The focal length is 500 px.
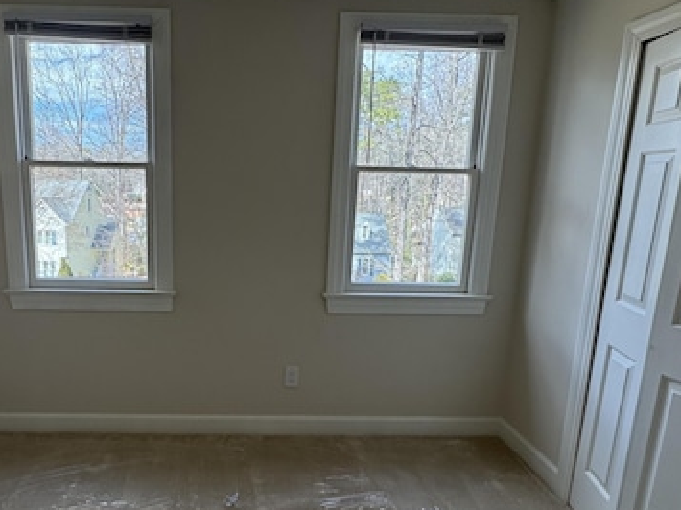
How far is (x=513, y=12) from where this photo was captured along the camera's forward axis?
9.16 feet

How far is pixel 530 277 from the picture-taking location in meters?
2.92

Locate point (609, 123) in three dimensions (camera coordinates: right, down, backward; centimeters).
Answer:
(109, -54, -241)

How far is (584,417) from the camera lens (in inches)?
97.1

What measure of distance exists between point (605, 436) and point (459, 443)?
2.82 feet

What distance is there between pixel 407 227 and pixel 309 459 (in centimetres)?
136

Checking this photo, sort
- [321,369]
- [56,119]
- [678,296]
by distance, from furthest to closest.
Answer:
[321,369] → [56,119] → [678,296]

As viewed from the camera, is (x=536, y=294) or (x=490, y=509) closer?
(x=490, y=509)

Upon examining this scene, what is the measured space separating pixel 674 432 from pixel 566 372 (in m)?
0.63

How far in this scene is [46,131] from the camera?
2387mm

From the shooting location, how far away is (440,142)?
285 centimetres

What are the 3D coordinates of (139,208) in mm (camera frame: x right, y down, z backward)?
(-1083, -249, -2533)

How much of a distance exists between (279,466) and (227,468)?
0.27m

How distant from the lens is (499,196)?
290 centimetres

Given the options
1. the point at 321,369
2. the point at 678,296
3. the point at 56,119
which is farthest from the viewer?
the point at 321,369

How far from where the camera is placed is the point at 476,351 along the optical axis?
303cm

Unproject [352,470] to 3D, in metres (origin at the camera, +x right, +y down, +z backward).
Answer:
(0.04, 1.11, -2.58)

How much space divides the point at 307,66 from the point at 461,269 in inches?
54.2

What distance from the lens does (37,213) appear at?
7.96 ft

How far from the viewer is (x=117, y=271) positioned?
2.57 meters

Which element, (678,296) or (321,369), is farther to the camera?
(321,369)

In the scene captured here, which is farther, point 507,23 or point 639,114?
point 507,23

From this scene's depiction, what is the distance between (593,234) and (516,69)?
0.95 meters
